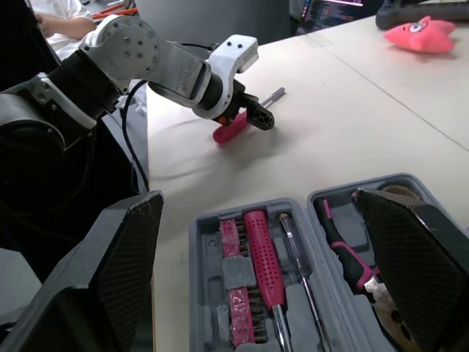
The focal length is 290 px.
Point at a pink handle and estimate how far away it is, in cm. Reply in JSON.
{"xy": [269, 281], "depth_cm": 24.7}
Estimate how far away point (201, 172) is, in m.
0.391
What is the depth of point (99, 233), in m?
0.066
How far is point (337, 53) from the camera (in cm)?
58.7
